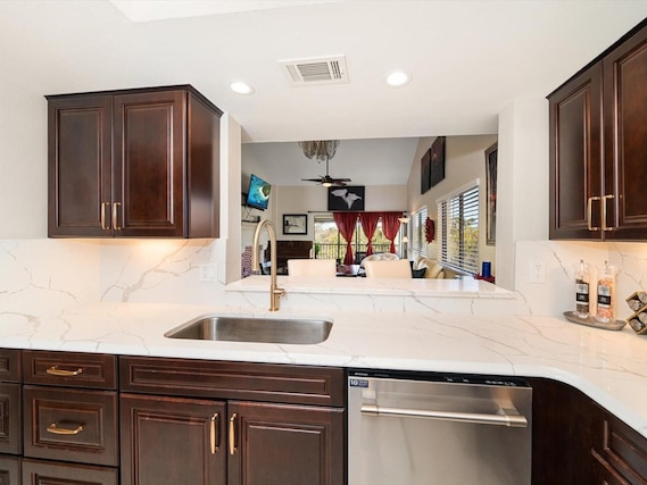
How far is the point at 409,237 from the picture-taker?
7.71m

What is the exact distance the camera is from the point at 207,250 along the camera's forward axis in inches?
72.8

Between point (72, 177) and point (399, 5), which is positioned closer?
point (399, 5)

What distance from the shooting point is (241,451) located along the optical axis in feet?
3.67

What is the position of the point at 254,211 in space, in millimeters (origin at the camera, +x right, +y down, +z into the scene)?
(-1426, -639, 6367)

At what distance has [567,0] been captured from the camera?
3.14 ft

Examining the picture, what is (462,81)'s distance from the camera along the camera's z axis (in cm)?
143

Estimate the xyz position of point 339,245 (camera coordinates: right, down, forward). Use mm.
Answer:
(450, 91, 8176)

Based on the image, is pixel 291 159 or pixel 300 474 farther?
pixel 291 159

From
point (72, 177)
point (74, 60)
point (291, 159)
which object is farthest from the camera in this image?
point (291, 159)

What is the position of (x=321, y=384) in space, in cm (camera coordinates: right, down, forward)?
(-1, 51, 108)

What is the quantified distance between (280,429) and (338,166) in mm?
6455

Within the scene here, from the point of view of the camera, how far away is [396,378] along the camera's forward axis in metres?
1.04

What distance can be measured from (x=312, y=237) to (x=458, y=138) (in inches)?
196

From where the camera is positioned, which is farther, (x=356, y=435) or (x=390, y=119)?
(x=390, y=119)

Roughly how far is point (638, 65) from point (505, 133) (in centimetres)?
70

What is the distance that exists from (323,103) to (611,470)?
1.81 m

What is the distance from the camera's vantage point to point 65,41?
1247 millimetres

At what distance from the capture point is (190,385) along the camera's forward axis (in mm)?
1161

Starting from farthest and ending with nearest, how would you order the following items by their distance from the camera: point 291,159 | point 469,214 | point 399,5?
point 291,159 > point 469,214 > point 399,5

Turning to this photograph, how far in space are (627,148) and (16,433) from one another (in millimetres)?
2567

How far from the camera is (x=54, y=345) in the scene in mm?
1227

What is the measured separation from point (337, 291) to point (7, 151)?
1.76 meters
